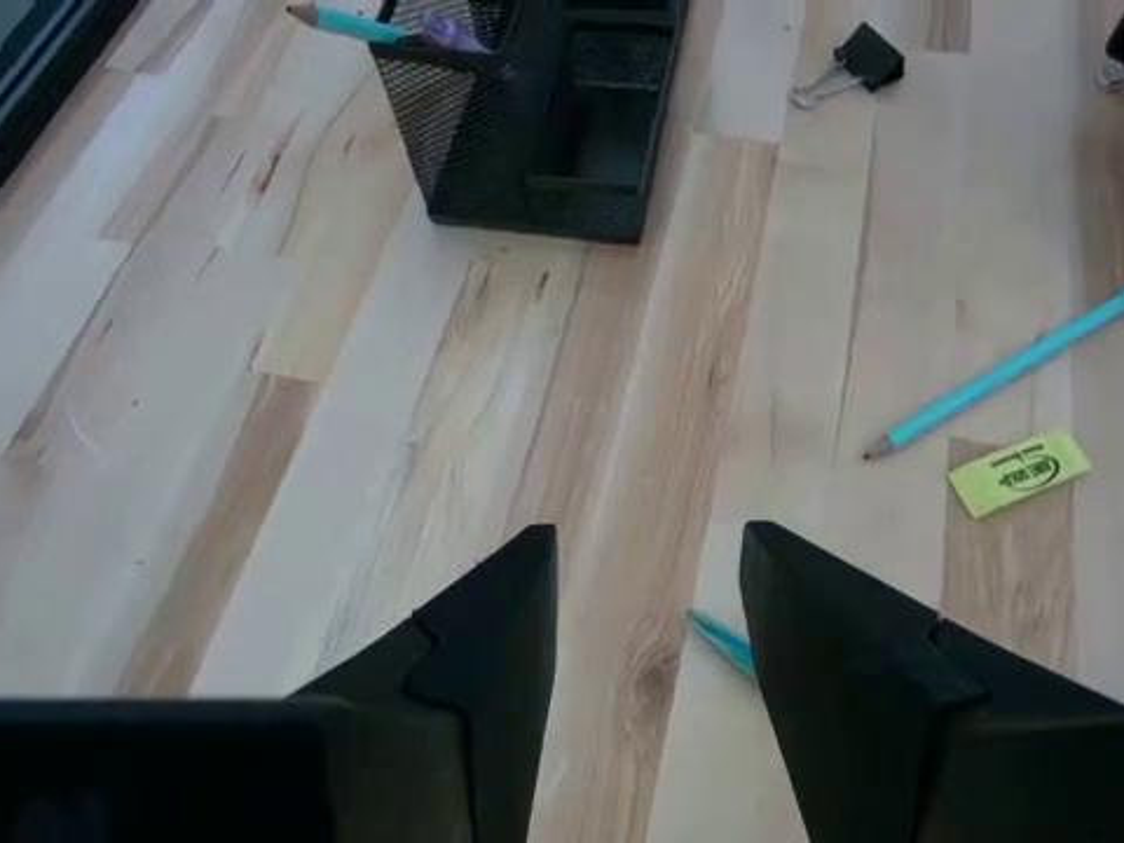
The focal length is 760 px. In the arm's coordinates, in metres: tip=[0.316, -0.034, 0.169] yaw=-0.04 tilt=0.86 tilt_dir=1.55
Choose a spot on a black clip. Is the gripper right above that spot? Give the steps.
Black clip: pixel (869, 59)
Spot straight below the gripper: (633, 732)
Gap right in the picture ≈ 0.133 m
Gap up in the picture ≈ 0.320 m
Picture right, in the arm's axes = (cos(yaw), sin(yaw)) = (cos(-0.04), sin(-0.04)) = (0.999, -0.040)
Picture up, in the arm's axes = (-sin(yaw), cos(yaw)) = (0.040, 0.999)
Move = gap right * picture right + gap up * picture up = 0.133 * (0.999, -0.040) + 0.320 * (0.040, 0.999) = (0.146, 0.314) m
Target = tip + move = (0.316, -0.034) + (0.146, 0.314) = (0.462, 0.280) m
Distance to move = sqrt(0.146^2 + 0.314^2) = 0.346 m
Lined up (within 0.02 m)? 0.346 >= 0.02, so no
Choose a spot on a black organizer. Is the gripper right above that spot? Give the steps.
Black organizer: pixel (530, 120)
Spot straight below the gripper: (633, 732)
Gap right in the picture ≈ -0.037 m
Gap up in the picture ≈ 0.240 m
Picture right, in the arm's axes = (cos(yaw), sin(yaw)) = (cos(-0.04), sin(-0.04)) = (0.999, -0.040)
Picture up, in the arm's axes = (-sin(yaw), cos(yaw)) = (0.040, 0.999)
Move = gap right * picture right + gap up * picture up = -0.037 * (0.999, -0.040) + 0.240 * (0.040, 0.999) = (-0.027, 0.241) m
Target = tip + move = (0.316, -0.034) + (-0.027, 0.241) = (0.289, 0.207) m
Distance to move = sqrt((-0.027)^2 + 0.241^2) = 0.243 m
Lined up (within 0.02 m)? 0.243 >= 0.02, so no
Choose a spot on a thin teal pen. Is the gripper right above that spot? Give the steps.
Thin teal pen: pixel (1045, 350)
Spot straight below the gripper: (633, 732)
Gap right in the picture ≈ 0.177 m
Gap up in the picture ≈ 0.145 m
Picture right, in the arm's axes = (cos(yaw), sin(yaw)) = (cos(-0.04), sin(-0.04)) = (0.999, -0.040)
Picture up, in the arm's axes = (-sin(yaw), cos(yaw)) = (0.040, 0.999)
Move = gap right * picture right + gap up * picture up = 0.177 * (0.999, -0.040) + 0.145 * (0.040, 0.999) = (0.183, 0.138) m
Target = tip + move = (0.316, -0.034) + (0.183, 0.138) = (0.499, 0.104) m
Distance to move = sqrt(0.183^2 + 0.138^2) = 0.229 m
Lined up (within 0.02 m)? 0.229 >= 0.02, so no
